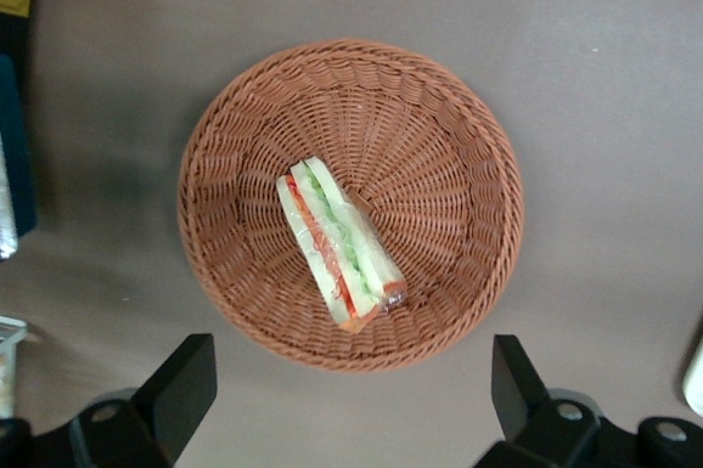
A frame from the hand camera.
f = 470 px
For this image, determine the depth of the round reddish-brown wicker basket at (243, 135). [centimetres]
42 cm
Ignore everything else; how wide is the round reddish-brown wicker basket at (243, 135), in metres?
0.29 m
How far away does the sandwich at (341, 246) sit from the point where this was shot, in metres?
0.37 m
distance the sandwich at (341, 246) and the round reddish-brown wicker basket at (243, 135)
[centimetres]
14 cm
